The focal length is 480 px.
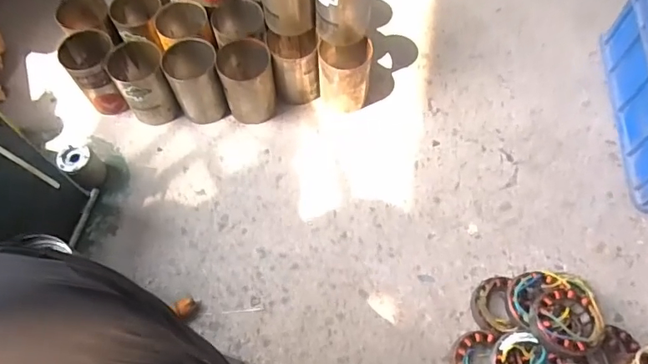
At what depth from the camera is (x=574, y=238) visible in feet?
2.614

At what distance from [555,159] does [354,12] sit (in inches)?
17.43

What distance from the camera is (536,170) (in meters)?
0.853

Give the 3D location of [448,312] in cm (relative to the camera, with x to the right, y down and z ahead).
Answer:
(19.2, 20.2, 74.9)

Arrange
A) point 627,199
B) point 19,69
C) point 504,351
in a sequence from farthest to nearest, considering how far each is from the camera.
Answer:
point 19,69 > point 627,199 > point 504,351

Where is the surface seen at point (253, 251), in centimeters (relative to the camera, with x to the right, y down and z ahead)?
(-11.6, 11.4, 79.3)

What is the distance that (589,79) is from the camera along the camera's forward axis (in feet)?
3.122

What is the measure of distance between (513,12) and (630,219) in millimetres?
483

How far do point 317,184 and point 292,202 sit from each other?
55 mm

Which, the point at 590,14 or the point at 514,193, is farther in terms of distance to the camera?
the point at 590,14

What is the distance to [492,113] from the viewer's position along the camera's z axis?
0.904 metres

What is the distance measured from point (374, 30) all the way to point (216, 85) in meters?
0.362

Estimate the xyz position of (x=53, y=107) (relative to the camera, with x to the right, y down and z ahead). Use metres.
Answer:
(-0.506, -0.140, 0.907)

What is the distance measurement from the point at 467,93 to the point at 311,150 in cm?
32.3

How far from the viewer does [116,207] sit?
2.685 ft

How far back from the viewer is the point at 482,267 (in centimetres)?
78.0

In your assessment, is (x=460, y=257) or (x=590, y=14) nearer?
(x=460, y=257)

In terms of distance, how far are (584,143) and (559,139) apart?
0.146ft

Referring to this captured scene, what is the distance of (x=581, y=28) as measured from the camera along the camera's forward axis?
1005mm

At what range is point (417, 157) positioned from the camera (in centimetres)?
86.9

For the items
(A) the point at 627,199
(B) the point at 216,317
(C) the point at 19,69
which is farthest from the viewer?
(C) the point at 19,69

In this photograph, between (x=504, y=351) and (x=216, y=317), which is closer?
(x=504, y=351)

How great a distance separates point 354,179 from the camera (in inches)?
33.69
